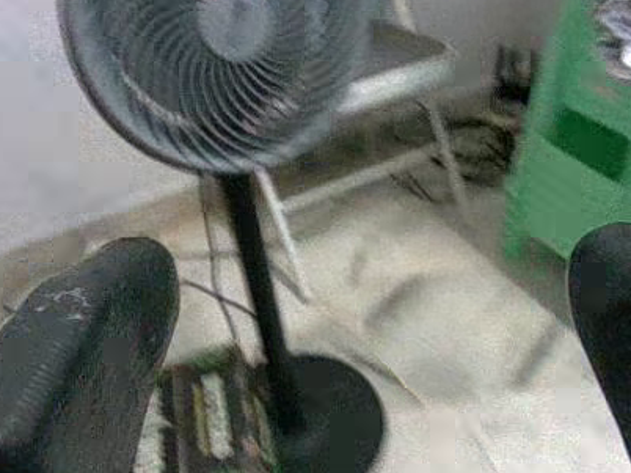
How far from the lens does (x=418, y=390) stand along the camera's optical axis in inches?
40.16

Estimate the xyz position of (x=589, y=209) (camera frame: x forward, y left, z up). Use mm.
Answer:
(1031, -448, 43)

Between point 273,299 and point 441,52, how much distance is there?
0.587 metres

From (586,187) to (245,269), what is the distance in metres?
0.586

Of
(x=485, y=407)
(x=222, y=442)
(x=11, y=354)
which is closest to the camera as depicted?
(x=11, y=354)

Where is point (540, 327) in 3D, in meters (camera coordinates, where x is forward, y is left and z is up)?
(1.097, -0.391, -0.159)

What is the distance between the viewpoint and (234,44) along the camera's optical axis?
53.0cm

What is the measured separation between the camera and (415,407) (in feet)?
3.269

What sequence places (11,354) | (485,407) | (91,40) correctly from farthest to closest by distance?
(485,407)
(91,40)
(11,354)

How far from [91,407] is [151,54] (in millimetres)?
490

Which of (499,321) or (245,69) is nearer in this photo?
(245,69)

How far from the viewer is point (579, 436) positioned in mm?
933

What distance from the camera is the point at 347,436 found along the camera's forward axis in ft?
3.121

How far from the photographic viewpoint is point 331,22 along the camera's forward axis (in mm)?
561

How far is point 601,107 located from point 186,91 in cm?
69.9

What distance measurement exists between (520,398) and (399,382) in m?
0.191

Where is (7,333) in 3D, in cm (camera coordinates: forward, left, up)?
(6.7, 3.2, -1.0)

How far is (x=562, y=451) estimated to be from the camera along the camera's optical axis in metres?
0.916

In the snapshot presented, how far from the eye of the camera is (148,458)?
0.819 metres

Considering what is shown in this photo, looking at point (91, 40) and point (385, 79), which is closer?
point (91, 40)

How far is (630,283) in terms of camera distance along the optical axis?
82mm

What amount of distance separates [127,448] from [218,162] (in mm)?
488
